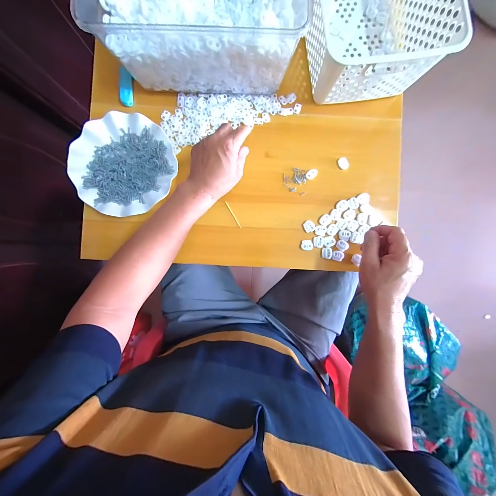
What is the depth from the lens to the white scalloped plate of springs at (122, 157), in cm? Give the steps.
Opposite edges: (66, 163), (177, 163)
Real size across the view ≈ 20.3 cm
Apparent size = 177 − 66 = 111 px
Focal length ≈ 210 px
Distance = focal length × real size / apparent size = 210 × 20.3 / 111 = 38.4 cm
